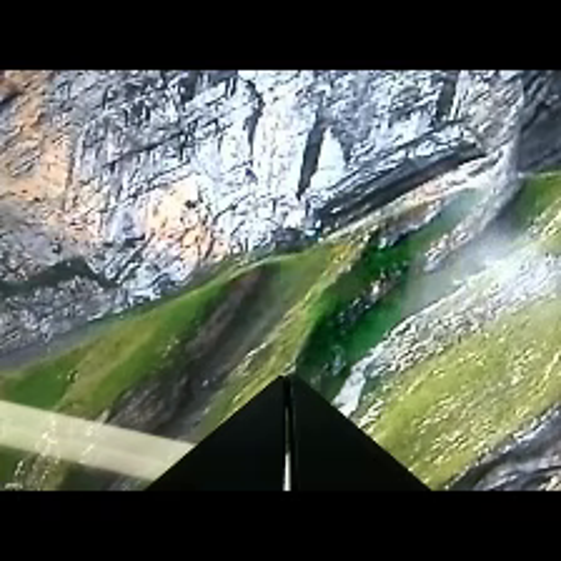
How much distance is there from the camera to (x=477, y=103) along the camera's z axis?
10.43 inches

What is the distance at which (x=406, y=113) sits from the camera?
272 millimetres

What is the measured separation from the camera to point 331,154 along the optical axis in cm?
28.1

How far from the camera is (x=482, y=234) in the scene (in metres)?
0.267

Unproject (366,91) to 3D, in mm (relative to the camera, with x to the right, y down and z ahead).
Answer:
(48, -91, 276)

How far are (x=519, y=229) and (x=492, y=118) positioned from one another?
0.050 meters

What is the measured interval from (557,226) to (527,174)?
26mm

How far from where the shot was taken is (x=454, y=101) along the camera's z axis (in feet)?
0.876

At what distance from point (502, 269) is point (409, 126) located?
0.076 meters

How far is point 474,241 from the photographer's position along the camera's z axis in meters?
0.267

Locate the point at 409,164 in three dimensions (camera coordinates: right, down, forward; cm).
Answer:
(6.7, -5.7, 27.3)

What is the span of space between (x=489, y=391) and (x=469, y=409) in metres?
0.012

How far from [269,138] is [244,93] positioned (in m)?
0.025

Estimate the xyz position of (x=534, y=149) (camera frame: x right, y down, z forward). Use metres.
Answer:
(0.118, -0.061, 0.260)

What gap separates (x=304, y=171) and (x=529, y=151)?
0.099 metres

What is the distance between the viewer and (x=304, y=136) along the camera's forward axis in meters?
0.284

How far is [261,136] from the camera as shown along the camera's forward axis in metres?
0.289

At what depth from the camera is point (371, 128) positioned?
27.6 cm
